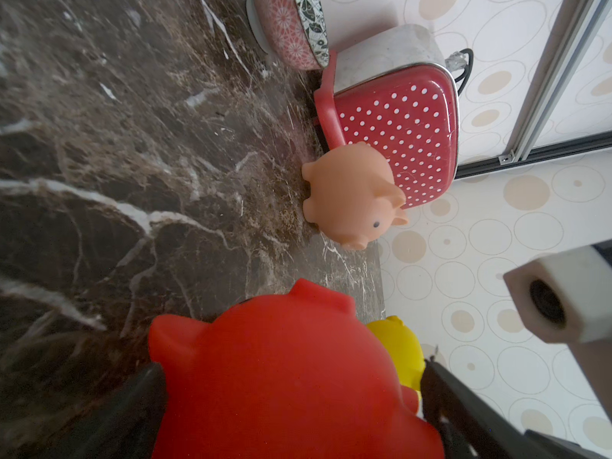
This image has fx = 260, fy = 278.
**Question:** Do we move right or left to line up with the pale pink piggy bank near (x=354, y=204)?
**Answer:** right

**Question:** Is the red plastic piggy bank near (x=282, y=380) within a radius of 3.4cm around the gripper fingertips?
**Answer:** Yes.

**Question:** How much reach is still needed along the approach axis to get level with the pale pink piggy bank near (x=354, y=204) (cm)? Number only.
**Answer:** 19.5

